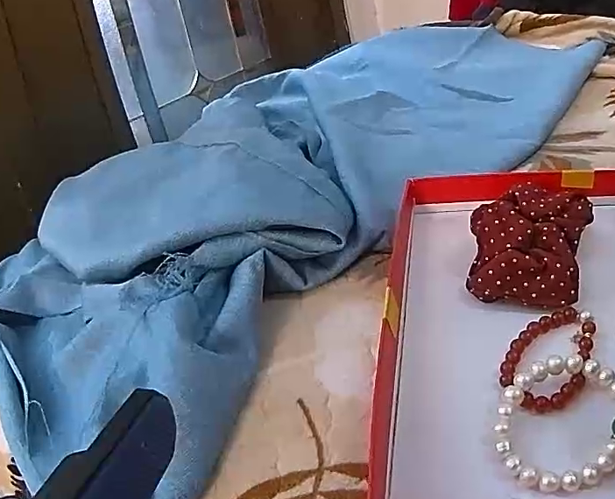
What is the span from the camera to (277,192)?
368mm

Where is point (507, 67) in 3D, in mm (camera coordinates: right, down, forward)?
(241, -226, 604)

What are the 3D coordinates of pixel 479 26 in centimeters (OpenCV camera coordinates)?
(23.8, -32.2, 69.8)

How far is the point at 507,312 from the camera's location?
28.5 cm

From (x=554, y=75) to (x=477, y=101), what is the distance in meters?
0.099

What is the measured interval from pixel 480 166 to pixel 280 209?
18.6 centimetres

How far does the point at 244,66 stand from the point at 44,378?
899 mm

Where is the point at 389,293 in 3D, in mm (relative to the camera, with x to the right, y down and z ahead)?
(44, 24, 285)

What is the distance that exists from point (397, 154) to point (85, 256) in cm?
27.1

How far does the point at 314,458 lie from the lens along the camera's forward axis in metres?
0.246

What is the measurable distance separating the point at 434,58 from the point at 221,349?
527 mm

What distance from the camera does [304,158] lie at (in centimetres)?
43.4

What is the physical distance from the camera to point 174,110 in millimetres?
1018

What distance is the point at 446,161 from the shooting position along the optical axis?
0.440m

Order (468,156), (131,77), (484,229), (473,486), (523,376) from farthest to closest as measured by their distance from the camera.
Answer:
(131,77), (468,156), (484,229), (523,376), (473,486)

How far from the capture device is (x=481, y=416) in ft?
0.772

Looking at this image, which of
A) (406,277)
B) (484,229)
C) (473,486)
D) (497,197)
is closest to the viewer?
(473,486)

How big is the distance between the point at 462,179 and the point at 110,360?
0.270m

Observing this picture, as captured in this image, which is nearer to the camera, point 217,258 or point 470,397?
point 470,397

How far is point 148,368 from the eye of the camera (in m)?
0.285

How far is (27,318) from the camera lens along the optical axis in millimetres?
402

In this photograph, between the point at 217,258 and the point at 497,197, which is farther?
the point at 497,197

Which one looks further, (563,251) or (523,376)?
(563,251)
